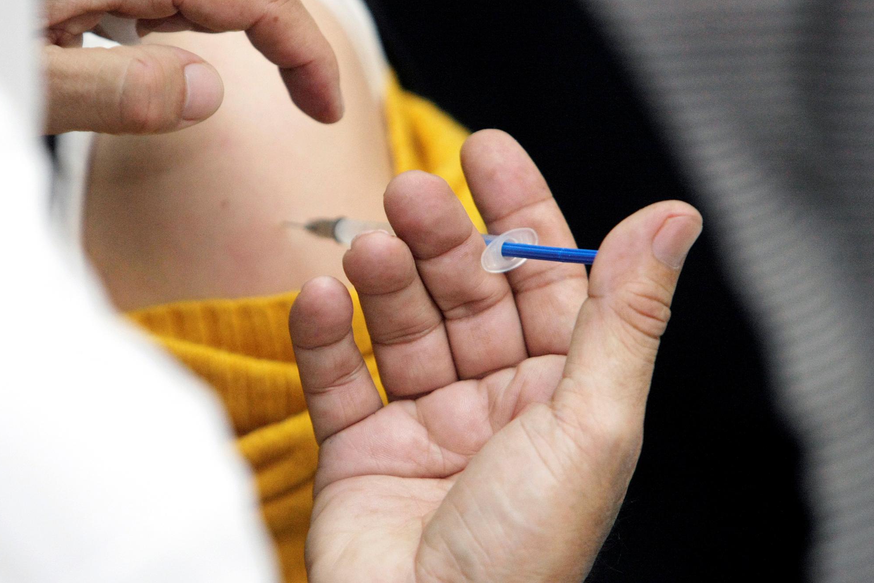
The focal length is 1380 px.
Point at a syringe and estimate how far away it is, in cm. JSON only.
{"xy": [494, 244], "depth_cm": 47.7}
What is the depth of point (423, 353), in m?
0.493
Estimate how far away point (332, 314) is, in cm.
46.9
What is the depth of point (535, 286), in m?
0.497
